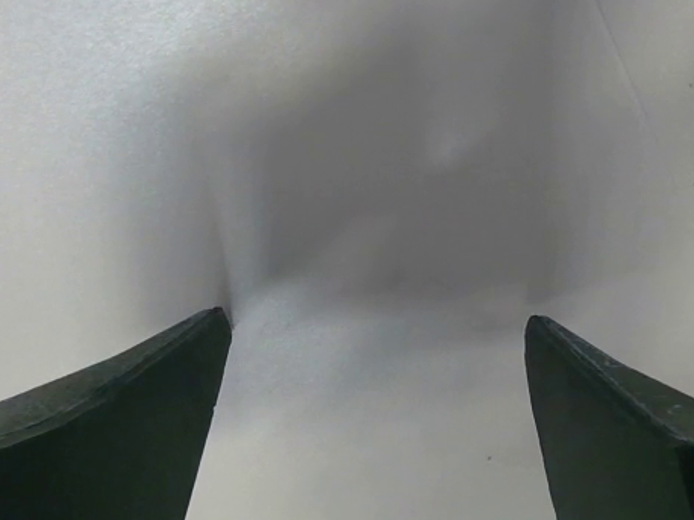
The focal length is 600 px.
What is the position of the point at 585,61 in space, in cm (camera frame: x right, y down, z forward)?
(5.6, -4.6, 13.3)

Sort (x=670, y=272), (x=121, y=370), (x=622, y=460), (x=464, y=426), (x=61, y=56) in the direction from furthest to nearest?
(x=464, y=426) > (x=670, y=272) > (x=61, y=56) > (x=121, y=370) > (x=622, y=460)

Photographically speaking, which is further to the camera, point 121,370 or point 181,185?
point 181,185

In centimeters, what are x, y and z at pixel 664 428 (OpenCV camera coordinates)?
(4.2, 2.3, 7.6)

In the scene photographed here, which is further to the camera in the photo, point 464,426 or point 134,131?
point 464,426

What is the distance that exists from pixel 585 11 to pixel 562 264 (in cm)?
6.3

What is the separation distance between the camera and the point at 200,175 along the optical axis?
0.471ft

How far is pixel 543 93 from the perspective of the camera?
13.6 centimetres

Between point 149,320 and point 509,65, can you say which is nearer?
point 509,65

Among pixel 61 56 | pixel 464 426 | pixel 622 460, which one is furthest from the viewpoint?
pixel 464 426

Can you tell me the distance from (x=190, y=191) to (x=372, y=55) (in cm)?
5.4

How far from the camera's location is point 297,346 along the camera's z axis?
0.540ft

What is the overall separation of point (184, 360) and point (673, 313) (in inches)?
5.24

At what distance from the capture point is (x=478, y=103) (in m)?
0.137

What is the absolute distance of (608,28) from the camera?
0.130 meters

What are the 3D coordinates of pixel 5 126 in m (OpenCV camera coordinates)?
(-0.076, -0.030, 0.138)

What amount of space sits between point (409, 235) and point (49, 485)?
0.097 metres

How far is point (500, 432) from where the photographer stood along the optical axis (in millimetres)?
180

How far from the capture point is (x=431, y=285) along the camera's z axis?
157mm

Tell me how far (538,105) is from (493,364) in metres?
0.074

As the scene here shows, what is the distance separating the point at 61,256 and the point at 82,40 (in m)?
0.053

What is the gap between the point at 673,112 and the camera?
13.8 centimetres

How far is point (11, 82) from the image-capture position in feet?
0.440
